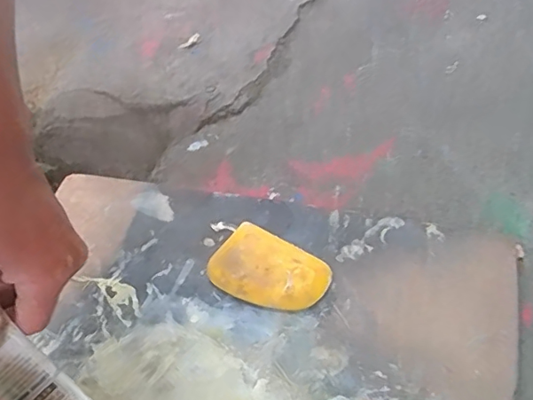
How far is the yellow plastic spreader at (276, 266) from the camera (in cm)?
45.6
